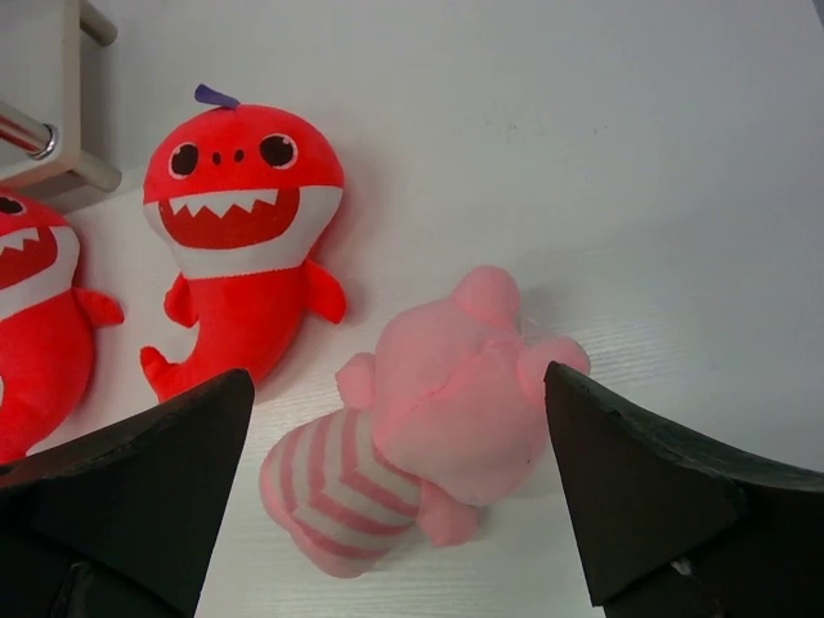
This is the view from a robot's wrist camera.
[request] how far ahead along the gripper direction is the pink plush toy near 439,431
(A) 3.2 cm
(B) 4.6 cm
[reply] (A) 3.2 cm
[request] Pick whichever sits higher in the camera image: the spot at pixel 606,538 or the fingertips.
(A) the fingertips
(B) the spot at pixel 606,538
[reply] (A) the fingertips
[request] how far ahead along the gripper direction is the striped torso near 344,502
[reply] 1.2 cm
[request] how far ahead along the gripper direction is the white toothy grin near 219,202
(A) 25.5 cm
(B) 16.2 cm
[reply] (B) 16.2 cm
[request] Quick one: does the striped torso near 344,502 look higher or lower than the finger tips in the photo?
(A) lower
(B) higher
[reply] (A) lower
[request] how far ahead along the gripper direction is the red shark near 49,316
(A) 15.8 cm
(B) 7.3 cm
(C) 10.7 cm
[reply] (A) 15.8 cm
